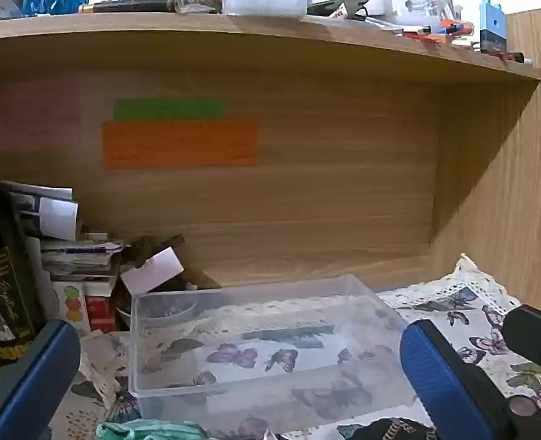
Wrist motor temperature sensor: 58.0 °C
Prompt: camera to the point at x=335, y=423 distance pls
No need to be exact.
Response: 32 cm, roughly.

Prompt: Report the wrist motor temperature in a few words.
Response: 58.0 °C

Prompt: What's the camera depth reading for the cluttered wooden shelf at x=178, y=40? No need to be exact.
Response: It's 29 cm away.

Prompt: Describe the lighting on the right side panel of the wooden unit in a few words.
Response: Bright, with a diagonal shadow

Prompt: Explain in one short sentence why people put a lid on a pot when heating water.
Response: A lid traps heat so the water boils faster.

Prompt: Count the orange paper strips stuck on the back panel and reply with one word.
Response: One

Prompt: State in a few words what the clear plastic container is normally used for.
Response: Storing or holding things

